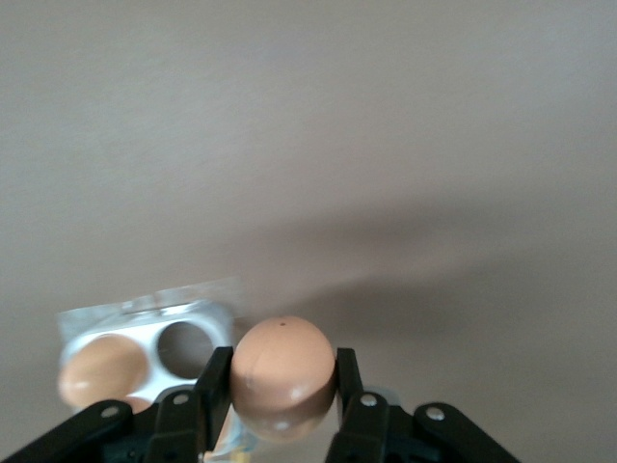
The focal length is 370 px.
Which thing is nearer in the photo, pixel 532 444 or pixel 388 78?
pixel 388 78

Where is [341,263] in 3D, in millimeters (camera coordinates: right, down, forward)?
(22, 22, 267)

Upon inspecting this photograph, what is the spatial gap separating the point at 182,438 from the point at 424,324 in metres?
0.22

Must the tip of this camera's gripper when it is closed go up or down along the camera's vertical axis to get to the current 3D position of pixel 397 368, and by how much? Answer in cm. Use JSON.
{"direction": "down", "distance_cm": 4.2}

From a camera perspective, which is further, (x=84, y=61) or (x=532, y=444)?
(x=532, y=444)

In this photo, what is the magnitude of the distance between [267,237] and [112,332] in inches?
4.59

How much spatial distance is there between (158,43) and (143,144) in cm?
6.6

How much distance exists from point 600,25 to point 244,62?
0.780 ft

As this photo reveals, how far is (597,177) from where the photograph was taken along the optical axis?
262 millimetres

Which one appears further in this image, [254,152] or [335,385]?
[254,152]

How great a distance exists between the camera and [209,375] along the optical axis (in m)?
0.13

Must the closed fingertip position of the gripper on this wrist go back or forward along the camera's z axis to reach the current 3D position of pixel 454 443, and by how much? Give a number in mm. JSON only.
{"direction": "back", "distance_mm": 68}

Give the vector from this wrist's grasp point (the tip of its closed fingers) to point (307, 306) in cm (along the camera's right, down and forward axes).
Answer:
(0.8, -0.7, 10.7)

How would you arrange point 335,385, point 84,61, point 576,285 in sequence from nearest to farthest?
point 335,385
point 84,61
point 576,285

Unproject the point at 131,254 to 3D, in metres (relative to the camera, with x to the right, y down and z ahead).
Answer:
(-0.126, 0.015, 0.262)

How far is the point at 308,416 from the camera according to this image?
0.451 feet

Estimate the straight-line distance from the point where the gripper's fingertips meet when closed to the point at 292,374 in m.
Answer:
0.03

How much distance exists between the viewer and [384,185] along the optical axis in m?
0.26

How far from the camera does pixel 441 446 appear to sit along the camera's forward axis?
96mm

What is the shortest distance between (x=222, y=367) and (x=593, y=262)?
27.5cm

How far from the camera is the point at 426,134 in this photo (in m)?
0.26

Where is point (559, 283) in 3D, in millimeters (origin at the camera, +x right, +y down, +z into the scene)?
(183, 37, 272)

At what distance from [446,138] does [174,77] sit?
187 millimetres

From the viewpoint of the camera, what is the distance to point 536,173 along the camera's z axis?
0.854ft

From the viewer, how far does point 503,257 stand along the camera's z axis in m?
0.27

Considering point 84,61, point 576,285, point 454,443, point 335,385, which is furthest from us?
point 576,285

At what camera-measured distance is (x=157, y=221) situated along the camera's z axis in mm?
259
